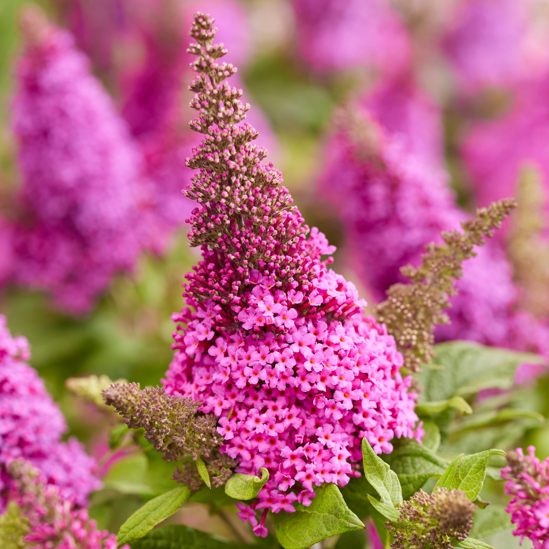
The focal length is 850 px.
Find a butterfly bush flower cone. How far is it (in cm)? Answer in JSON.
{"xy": [275, 317], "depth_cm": 28.8}
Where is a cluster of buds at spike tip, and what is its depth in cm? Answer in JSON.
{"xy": [239, 199], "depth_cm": 28.5}
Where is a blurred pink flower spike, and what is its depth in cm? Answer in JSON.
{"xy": [72, 174], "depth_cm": 48.8}
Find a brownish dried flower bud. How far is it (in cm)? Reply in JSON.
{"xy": [435, 285], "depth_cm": 33.6}
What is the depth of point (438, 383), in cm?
36.8
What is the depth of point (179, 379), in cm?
31.0
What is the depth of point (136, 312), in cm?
56.8
